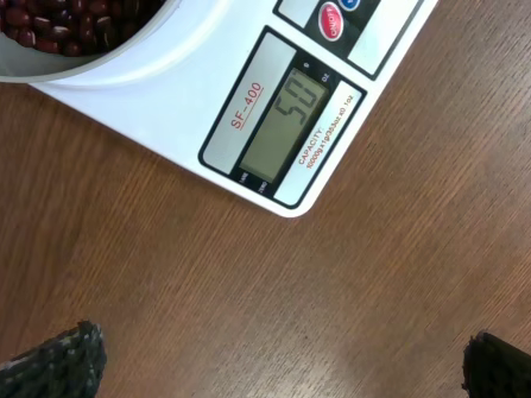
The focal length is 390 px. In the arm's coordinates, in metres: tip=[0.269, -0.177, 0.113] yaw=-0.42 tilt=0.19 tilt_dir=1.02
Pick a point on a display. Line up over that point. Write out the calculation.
Display: pixel (303, 95)
Where the gripper would land: (284, 216)
Error right in the picture ≈ 0.009 m
Error up in the picture ≈ 0.064 m
Picture right, in the arm's axes = (cos(yaw), sin(yaw)) = (cos(-0.42), sin(-0.42)) = (0.913, -0.408)
Picture up, in the arm's axes = (-sin(yaw), cos(yaw)) = (0.408, 0.913)
Move = error right × picture right + error up × picture up = 0.009 × (0.913, -0.408) + 0.064 × (0.408, 0.913) = (0.034, 0.055) m
New position = tip + move = (0.269, -0.177) + (0.034, 0.055) = (0.303, -0.122) m
Length of the move = √(0.034² + 0.055²) = 0.065 m
Lined up to begin with (within 0.02 m)? 0.065 ≥ 0.02, so no
